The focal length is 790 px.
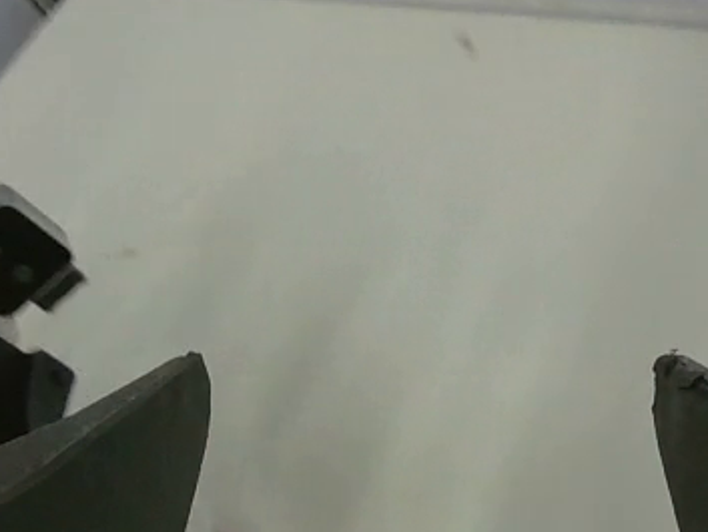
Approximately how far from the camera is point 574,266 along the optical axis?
454mm

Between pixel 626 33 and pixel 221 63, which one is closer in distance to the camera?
pixel 626 33

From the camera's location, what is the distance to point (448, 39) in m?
0.60

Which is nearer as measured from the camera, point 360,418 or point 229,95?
point 360,418

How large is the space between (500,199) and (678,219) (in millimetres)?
112

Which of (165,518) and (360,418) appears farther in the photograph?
(360,418)

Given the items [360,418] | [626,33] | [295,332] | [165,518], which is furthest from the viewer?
[626,33]

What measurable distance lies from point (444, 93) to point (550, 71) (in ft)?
0.25

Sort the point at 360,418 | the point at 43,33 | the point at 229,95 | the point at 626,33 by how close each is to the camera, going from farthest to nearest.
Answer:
the point at 43,33 → the point at 229,95 → the point at 626,33 → the point at 360,418

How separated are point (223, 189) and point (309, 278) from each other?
11.8cm

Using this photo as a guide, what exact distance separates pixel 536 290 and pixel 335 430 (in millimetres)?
143

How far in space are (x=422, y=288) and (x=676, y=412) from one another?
355 mm

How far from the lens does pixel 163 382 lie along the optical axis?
129 millimetres

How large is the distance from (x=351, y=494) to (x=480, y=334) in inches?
4.57

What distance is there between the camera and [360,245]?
0.52 metres

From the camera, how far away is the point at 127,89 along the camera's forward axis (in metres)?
0.70

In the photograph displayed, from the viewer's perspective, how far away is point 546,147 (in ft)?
1.67

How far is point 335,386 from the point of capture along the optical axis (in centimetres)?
46.9

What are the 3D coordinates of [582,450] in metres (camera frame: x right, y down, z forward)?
(0.119, 0.096, 0.396)

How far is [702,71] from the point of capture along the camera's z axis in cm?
49.6

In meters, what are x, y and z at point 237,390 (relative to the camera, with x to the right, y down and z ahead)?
(-0.071, 0.077, 0.494)

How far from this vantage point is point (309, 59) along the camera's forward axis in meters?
0.64

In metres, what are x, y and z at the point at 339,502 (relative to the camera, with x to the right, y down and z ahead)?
(-0.007, 0.130, 0.429)
